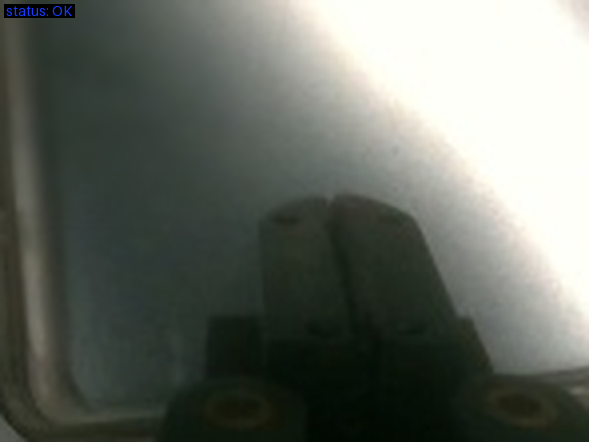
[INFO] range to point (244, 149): 125 mm
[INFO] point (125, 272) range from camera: 123 mm
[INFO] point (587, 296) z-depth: 119 mm
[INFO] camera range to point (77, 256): 123 mm
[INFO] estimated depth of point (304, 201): 107 mm
